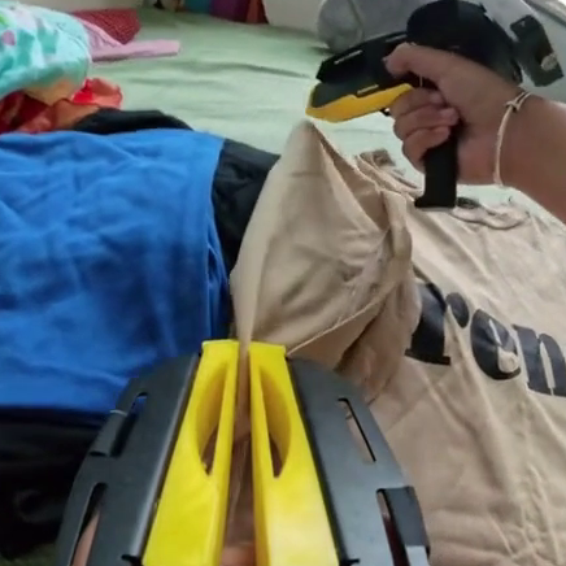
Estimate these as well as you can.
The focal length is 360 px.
> How far is the surface at (427, 355) away from the surface at (0, 236) in millimetres? Number only.
294
> So how far is the surface at (130, 218) from the surface at (1, 426) in millimetres? Number only.
132
> Range to the surface at (427, 355) in millimetres? Number only.
237
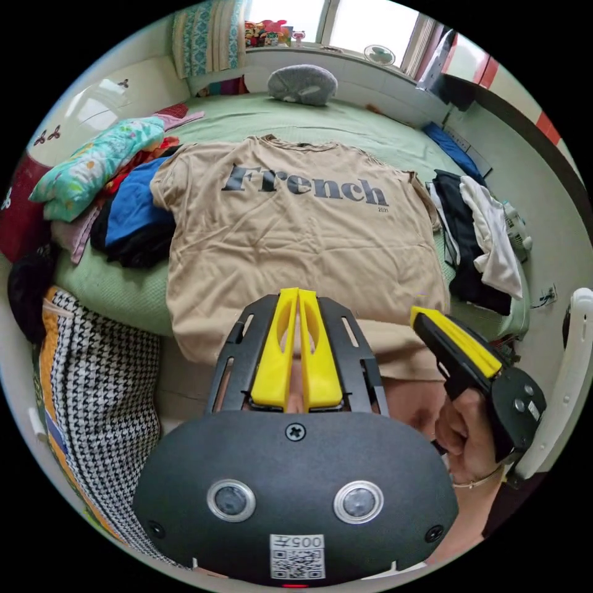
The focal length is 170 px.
> How far is the surface at (334, 295) away from the surface at (197, 230) in millimetres? Number only.
264
> So how far is the surface at (170, 413) from the surface at (239, 428) in millimetres? Number only.
896
> Range to the surface at (197, 230) in millimetres? Number only.
261
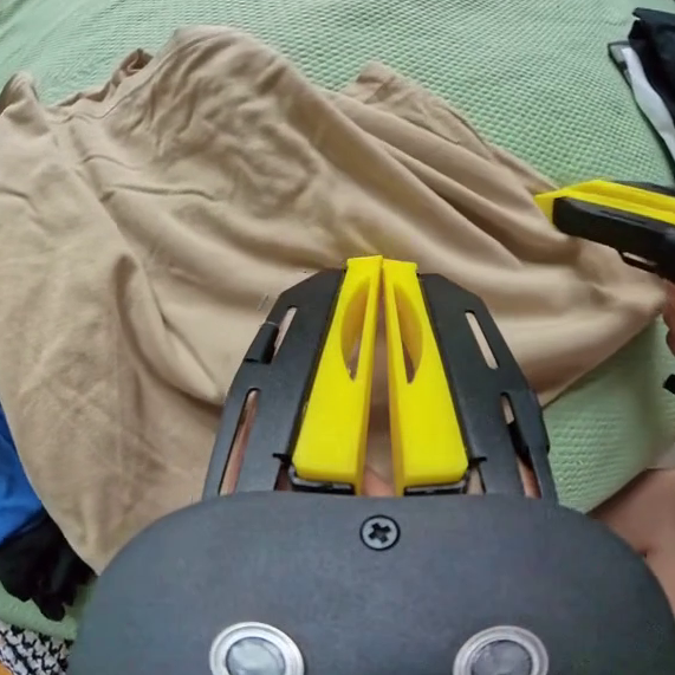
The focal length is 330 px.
> How far is the surface at (326, 456) away from the surface at (277, 447) in millimetres? Number only.
11
> So how far is the surface at (504, 18) from the surface at (241, 5) in millimetres? Number only.
272
> Range to the surface at (588, 343) in millimetres? Number only.
185
